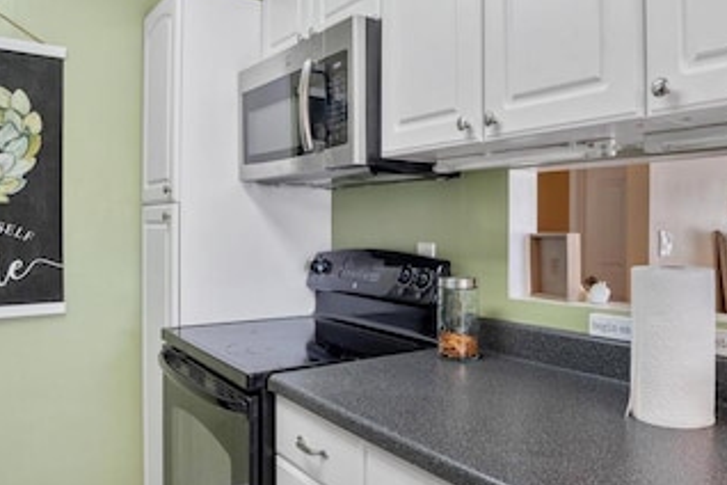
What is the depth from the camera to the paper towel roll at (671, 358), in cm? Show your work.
Opposite edges: (675, 266), (672, 429)
Physical span across the view ≈ 30.3 cm
Span in the image = √((675 − 672)² + (429 − 266)²) = 163 px
Focal length ≈ 610 px
Depth = focal length × physical span ÷ span in the image = 610 × 30.3 ÷ 163 = 113.4 cm
